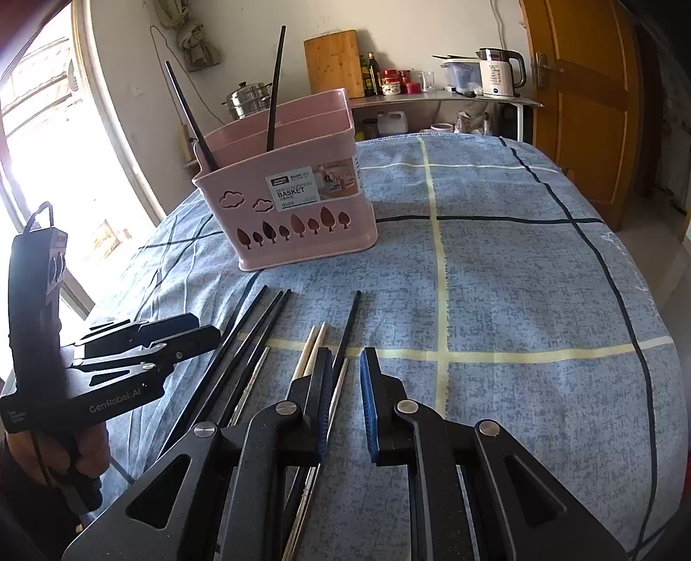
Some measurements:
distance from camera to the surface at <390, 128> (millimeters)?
1230 millimetres
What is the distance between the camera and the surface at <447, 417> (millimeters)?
123 millimetres
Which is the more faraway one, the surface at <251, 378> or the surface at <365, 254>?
the surface at <365, 254>
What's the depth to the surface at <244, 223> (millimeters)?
225 millimetres
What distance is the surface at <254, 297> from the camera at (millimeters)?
225 millimetres
